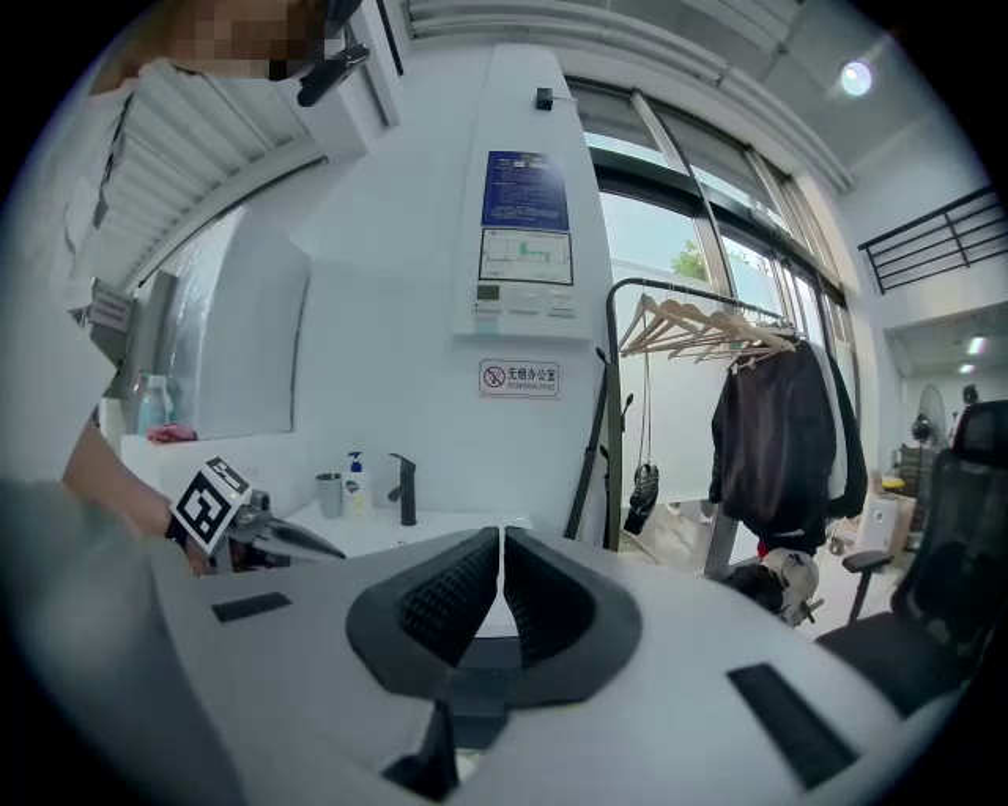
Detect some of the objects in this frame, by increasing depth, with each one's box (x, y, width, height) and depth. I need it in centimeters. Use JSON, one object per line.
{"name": "gray cup", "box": [317, 472, 26, 47], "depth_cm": 56.2}
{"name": "white pump bottle", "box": [343, 452, 30, 67], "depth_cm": 57.3}
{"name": "black faucet", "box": [387, 453, 30, 73], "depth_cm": 60.1}
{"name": "black clothes rack", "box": [564, 277, 220, 274], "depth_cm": 62.9}
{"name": "no smoking sign", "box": [479, 359, 82, 41], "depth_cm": 72.9}

